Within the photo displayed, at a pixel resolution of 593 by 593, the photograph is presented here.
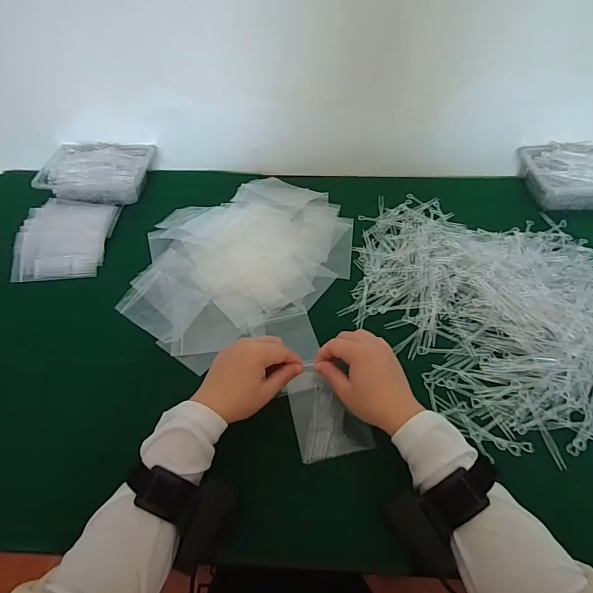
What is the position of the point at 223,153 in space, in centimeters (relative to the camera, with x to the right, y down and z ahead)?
(-14.4, -28.1, 79.7)

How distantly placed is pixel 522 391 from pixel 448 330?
109 millimetres

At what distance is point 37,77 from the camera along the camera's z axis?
0.96 m

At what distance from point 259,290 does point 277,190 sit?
0.701 feet

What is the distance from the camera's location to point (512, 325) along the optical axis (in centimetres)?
51.2

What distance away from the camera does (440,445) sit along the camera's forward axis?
1.222ft

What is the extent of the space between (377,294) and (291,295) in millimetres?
120

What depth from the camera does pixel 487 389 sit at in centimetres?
46.9

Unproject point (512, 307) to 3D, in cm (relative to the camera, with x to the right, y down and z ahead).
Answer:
(27.8, 1.5, 52.2)

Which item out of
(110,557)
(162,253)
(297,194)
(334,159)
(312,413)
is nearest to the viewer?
(110,557)

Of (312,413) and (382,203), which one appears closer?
(312,413)

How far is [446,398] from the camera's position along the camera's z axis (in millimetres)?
469

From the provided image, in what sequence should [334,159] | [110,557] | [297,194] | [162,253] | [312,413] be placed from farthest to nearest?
[334,159] → [297,194] → [162,253] → [312,413] → [110,557]

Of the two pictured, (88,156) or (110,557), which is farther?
(88,156)

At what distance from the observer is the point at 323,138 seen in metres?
0.81

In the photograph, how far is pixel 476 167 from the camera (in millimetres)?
779

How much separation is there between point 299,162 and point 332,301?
385 millimetres

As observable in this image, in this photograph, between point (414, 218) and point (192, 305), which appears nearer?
point (192, 305)

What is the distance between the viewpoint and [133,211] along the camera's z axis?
2.384 ft

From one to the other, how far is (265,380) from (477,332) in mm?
285

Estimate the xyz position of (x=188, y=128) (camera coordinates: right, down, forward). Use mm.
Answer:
(-210, -327, 788)

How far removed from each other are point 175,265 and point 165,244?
5.0 centimetres

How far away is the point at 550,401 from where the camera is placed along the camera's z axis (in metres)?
0.46
